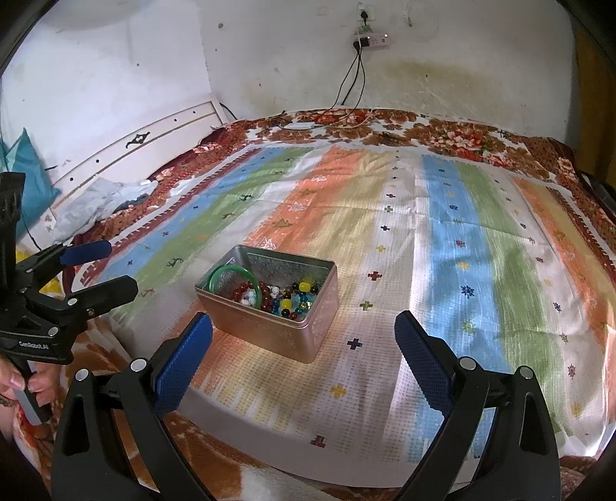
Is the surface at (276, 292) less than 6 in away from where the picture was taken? no
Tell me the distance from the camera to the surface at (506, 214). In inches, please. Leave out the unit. 15.4
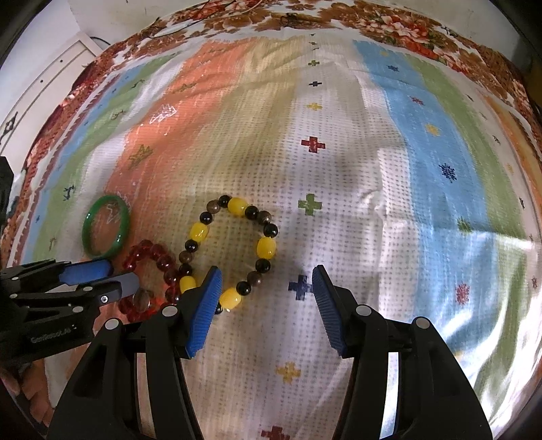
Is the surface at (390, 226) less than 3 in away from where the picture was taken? no
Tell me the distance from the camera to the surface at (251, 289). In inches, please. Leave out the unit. 5.1
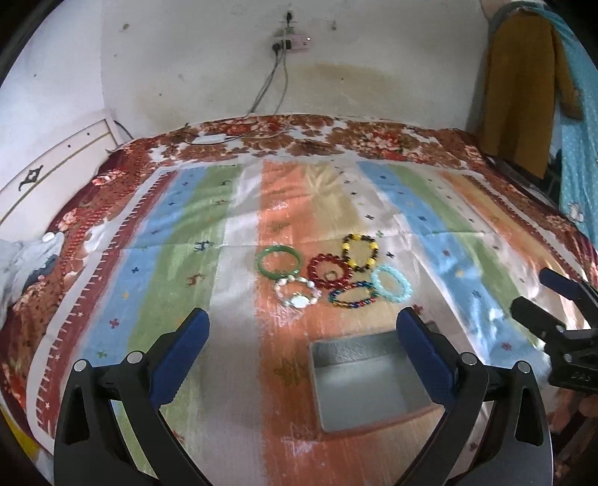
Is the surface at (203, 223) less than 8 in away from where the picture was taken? no
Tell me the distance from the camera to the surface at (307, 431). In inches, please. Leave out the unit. 7.0
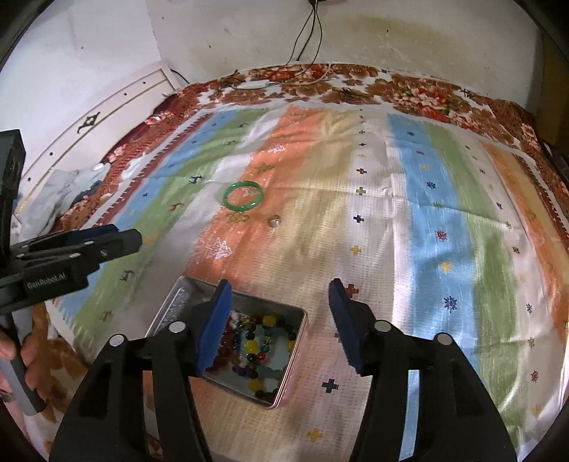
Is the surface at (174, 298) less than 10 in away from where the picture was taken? yes
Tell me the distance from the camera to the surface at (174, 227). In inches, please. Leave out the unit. 13.7
